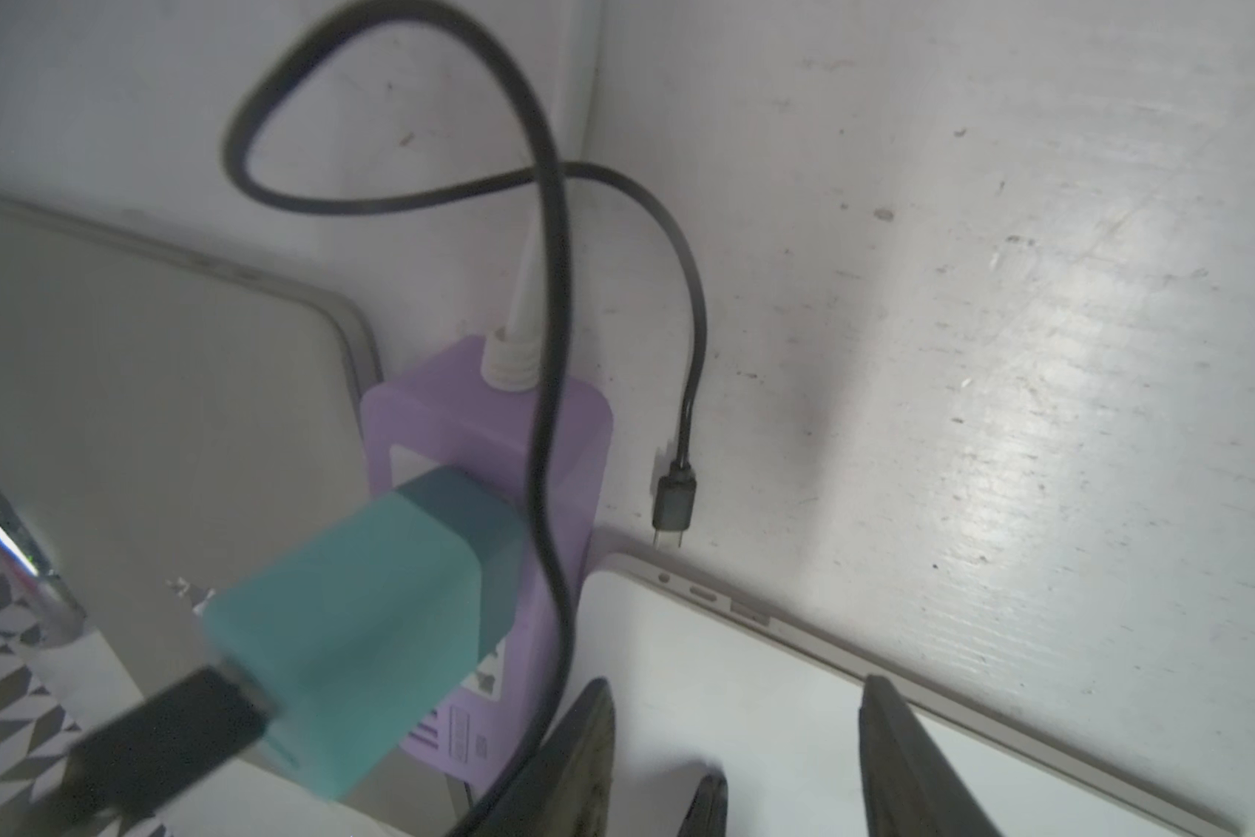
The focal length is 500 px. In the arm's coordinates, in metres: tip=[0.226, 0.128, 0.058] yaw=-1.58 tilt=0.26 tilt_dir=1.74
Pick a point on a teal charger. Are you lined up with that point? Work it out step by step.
Teal charger: pixel (363, 625)
Where the gripper would land: (739, 519)
Gap right in the image ≈ -0.054 m
Gap up in the image ≈ 0.019 m (as if seen from straight overhead; perspective puts the point's pixel below the landing spot)
Image right, in the arm's axes = (cos(yaw), sin(yaw)) = (cos(-1.58), sin(-1.58)) = (-0.009, -1.000)
Image up, in the arm's axes = (-sin(yaw), cos(yaw)) = (1.000, -0.009)
Move = gap right * image right + gap up * image up = -0.054 * (-0.009, -1.000) + 0.019 * (1.000, -0.009) = (0.019, 0.054) m
New position = tip + move = (0.226, 0.128) + (0.019, 0.054) = (0.245, 0.182) m
Length of the move = sqrt(0.019^2 + 0.054^2) = 0.057 m
Lined up (within 0.02 m)? 0.057 >= 0.02, so no
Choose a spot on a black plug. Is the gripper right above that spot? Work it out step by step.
Black plug: pixel (674, 505)
Where the gripper would land: (739, 519)
Gap right in the image ≈ -0.016 m
Gap up in the image ≈ 0.006 m
Image right, in the arm's axes = (cos(yaw), sin(yaw)) = (cos(-1.58), sin(-1.58)) = (-0.009, -1.000)
Image up, in the arm's axes = (-sin(yaw), cos(yaw)) = (1.000, -0.009)
Move = gap right * image right + gap up * image up = -0.016 * (-0.009, -1.000) + 0.006 * (1.000, -0.009) = (0.006, 0.016) m
New position = tip + move = (0.226, 0.128) + (0.006, 0.016) = (0.232, 0.144) m
Length of the move = sqrt(0.006^2 + 0.016^2) = 0.017 m
Lined up (within 0.02 m)? 0.017 < 0.02, so yes
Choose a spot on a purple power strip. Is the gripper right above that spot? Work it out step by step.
Purple power strip: pixel (437, 419)
Where the gripper would land: (739, 519)
Gap right in the image ≈ -0.062 m
Gap up in the image ≈ 0.036 m
Image right, in the arm's axes = (cos(yaw), sin(yaw)) = (cos(-1.58), sin(-1.58)) = (-0.009, -1.000)
Image up, in the arm's axes = (-sin(yaw), cos(yaw)) = (1.000, -0.009)
Move = gap right * image right + gap up * image up = -0.062 * (-0.009, -1.000) + 0.036 * (1.000, -0.009) = (0.037, 0.062) m
New position = tip + move = (0.226, 0.128) + (0.037, 0.062) = (0.263, 0.190) m
Length of the move = sqrt(0.037^2 + 0.062^2) = 0.072 m
Lined up (within 0.02 m)? 0.072 >= 0.02, so no
